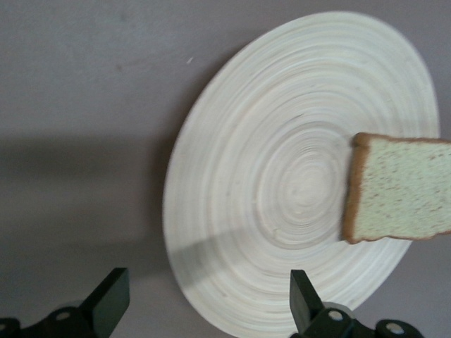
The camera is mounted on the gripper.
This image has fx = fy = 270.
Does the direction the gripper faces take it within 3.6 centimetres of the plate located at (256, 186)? no
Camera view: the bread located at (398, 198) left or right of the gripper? right
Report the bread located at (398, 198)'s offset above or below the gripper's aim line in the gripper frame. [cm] up: 2.5 centimetres
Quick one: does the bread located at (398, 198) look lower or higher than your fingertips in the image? higher
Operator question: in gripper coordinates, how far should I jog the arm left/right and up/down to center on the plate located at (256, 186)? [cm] right: 3.5 centimetres, up: 4.3 centimetres
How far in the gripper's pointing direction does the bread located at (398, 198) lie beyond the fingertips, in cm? approx. 11.5 centimetres
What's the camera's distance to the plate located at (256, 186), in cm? approx. 23.7 centimetres
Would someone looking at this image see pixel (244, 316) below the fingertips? yes
